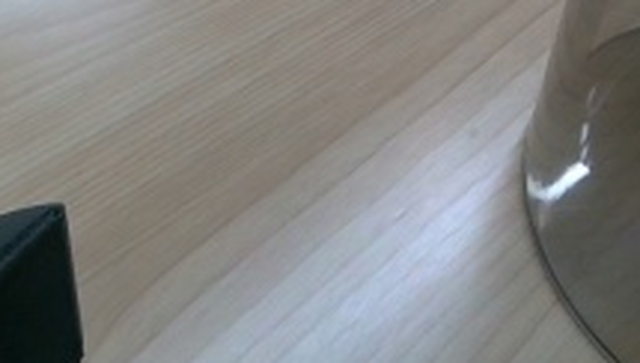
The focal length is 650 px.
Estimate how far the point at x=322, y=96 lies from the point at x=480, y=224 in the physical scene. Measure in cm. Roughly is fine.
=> 6
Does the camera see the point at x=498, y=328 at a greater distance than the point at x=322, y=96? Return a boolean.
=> false
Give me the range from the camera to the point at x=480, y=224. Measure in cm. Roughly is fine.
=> 18
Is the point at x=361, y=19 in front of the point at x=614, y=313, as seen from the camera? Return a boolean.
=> false
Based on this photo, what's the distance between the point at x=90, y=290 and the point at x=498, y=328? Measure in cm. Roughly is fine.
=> 11
